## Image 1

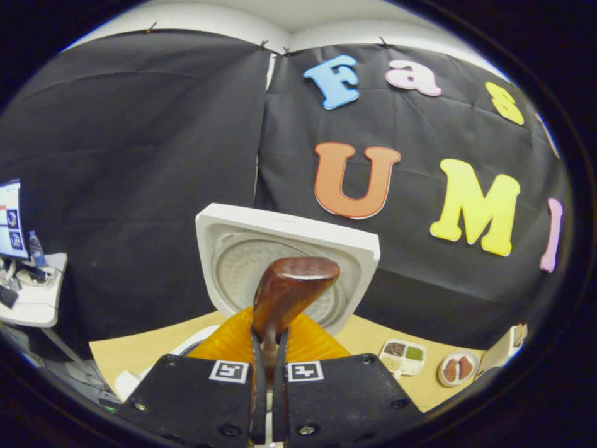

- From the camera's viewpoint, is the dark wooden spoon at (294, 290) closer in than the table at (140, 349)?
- Yes.
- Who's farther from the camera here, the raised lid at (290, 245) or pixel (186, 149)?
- Pixel (186, 149).
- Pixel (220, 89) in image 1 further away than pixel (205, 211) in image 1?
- Yes.
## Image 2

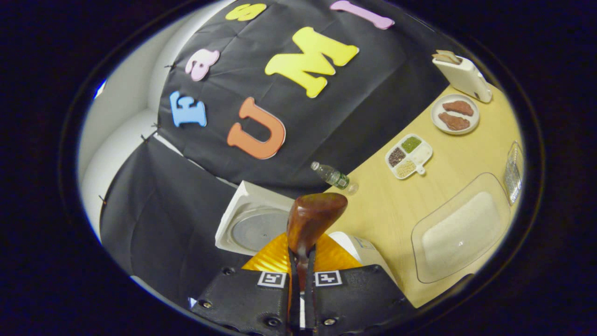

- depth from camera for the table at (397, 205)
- Around 0.372 meters.
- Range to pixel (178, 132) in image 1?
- Around 0.611 meters.
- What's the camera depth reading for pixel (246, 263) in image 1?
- Around 0.225 meters.
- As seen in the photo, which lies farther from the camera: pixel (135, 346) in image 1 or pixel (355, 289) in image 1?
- Pixel (135, 346) in image 1.
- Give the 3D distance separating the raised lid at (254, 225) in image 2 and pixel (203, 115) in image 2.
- Around 0.798 meters.
